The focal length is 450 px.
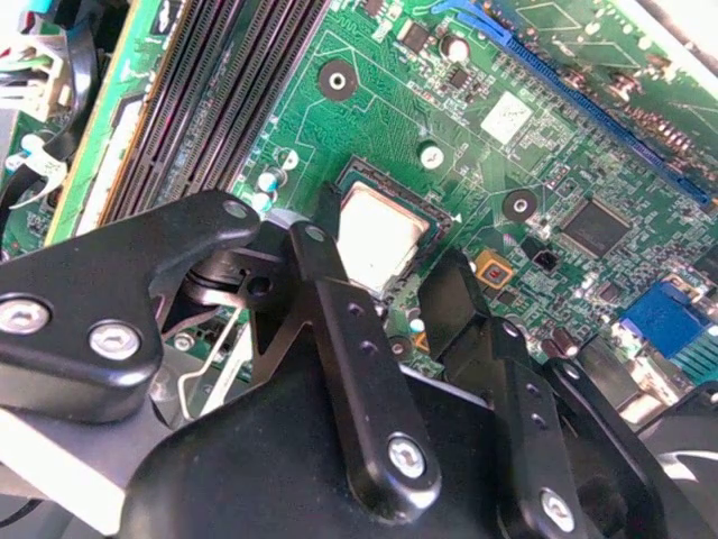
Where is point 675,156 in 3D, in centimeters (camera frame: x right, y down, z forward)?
(8.5, -3.0, 11.8)

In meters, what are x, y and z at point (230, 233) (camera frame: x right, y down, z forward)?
(-0.027, -0.007, 0.095)

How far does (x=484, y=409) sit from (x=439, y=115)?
9.2 cm

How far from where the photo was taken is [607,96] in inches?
4.28

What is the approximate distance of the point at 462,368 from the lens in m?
0.116

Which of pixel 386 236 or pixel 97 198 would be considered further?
pixel 386 236

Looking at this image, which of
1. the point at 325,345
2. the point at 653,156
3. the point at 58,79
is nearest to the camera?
the point at 325,345

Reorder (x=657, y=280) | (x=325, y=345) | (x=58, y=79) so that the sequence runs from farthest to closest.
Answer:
1. (x=657, y=280)
2. (x=58, y=79)
3. (x=325, y=345)

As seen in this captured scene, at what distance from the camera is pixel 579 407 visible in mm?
108

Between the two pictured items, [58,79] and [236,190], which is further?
[236,190]

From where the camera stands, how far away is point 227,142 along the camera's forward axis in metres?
0.139

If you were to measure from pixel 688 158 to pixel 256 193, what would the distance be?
125 millimetres

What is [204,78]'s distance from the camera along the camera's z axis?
13.1 cm

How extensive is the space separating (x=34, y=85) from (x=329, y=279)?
0.093 m

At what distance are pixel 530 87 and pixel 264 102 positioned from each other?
0.082 m

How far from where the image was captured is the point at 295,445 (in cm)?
6.3

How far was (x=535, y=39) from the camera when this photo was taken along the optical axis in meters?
0.107

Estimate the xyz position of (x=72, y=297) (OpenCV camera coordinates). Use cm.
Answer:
(-4.2, 0.4, 6.4)

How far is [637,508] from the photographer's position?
3.54 inches

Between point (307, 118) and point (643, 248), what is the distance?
0.131 meters

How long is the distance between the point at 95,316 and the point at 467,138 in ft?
0.391

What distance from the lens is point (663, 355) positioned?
0.157 metres
